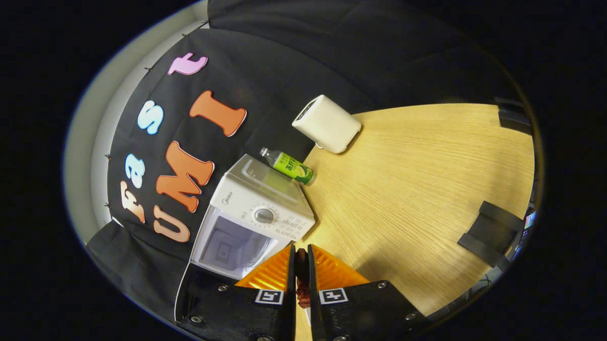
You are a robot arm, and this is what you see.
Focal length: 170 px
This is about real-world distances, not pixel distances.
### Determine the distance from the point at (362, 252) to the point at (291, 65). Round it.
89 centimeters.

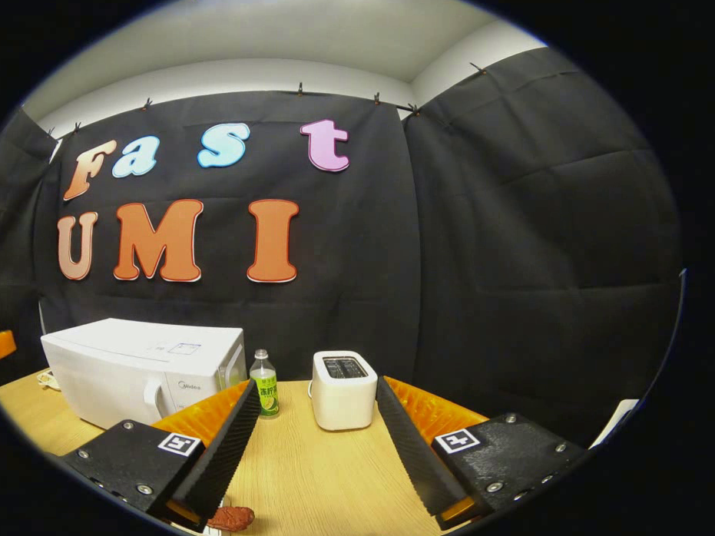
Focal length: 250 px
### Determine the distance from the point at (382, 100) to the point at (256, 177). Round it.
100 centimeters.

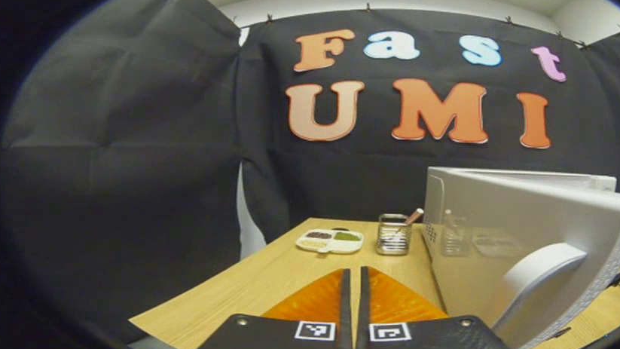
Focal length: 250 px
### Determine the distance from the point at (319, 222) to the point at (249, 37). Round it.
112 centimeters.

